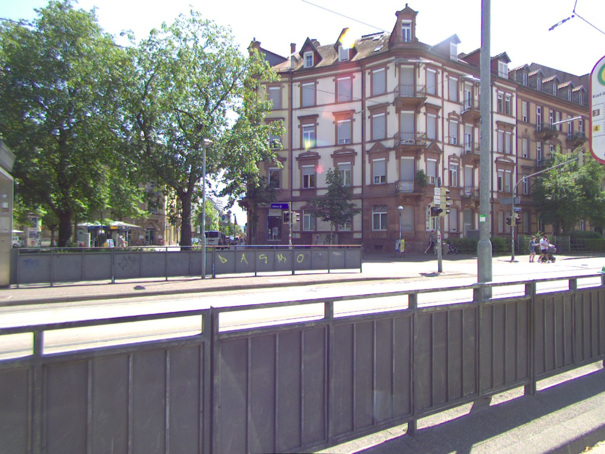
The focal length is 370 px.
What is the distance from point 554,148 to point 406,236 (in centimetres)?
1838

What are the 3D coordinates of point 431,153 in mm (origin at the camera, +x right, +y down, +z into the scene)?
(10762, -5903, 31216)

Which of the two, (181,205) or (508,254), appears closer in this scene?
(181,205)

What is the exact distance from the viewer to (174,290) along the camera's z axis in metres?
9.22

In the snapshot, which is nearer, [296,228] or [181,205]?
[181,205]

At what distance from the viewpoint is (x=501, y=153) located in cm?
3597

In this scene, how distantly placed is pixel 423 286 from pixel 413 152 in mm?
21897

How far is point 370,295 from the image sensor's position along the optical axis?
891 centimetres

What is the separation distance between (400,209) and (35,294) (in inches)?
1041

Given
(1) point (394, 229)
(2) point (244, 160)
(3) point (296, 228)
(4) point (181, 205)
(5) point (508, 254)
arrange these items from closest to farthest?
(2) point (244, 160), (4) point (181, 205), (5) point (508, 254), (1) point (394, 229), (3) point (296, 228)

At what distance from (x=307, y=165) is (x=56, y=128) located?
19.6 meters

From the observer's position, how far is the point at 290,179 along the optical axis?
34.4 metres

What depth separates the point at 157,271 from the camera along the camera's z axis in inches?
428

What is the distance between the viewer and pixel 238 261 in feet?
40.0

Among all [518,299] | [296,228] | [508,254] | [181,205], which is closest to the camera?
[518,299]

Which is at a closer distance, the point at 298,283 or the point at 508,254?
the point at 298,283

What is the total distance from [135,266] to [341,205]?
19439 mm

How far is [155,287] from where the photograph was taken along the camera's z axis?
30.2 ft

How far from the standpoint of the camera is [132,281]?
1021cm

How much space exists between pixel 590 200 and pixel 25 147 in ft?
137

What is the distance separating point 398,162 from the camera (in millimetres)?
30461

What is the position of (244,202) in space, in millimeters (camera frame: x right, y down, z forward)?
(-5635, -2243, 35798)

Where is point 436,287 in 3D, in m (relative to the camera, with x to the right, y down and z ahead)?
(3.70, 1.61, 10.32)
